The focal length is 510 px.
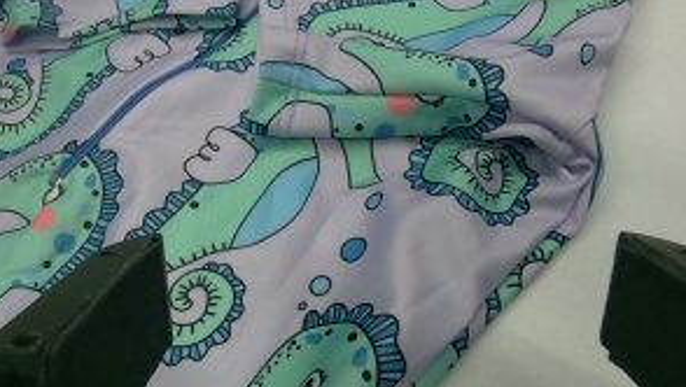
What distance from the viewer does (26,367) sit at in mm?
55

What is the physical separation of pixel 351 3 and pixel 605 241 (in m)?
0.13

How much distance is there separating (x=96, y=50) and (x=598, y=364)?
0.20m

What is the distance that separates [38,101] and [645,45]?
0.22m

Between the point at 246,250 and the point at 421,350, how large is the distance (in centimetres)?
5.5

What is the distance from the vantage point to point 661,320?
0.07m

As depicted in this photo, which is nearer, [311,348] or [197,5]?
[311,348]

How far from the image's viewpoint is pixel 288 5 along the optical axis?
0.20m

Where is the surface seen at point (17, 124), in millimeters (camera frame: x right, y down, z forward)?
(-117, -25, 181)

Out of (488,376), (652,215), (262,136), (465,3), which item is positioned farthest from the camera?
(465,3)

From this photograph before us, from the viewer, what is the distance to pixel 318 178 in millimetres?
150

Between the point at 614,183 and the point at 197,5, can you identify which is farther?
the point at 197,5

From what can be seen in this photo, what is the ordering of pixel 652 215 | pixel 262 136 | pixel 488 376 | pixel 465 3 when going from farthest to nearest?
pixel 465 3, pixel 262 136, pixel 652 215, pixel 488 376

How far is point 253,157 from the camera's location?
15.9 cm

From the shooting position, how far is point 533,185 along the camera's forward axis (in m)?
0.14

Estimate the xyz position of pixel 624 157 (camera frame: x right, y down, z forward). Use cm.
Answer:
(8.4, -1.1, 15.2)

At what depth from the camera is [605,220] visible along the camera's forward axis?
141mm

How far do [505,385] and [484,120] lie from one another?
0.07 m

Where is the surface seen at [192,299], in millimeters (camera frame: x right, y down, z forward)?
(-40, 29, 135)

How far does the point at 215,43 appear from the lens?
196 mm

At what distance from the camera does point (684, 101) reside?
0.533 feet

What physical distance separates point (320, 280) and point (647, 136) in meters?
0.11

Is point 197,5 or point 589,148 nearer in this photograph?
point 589,148
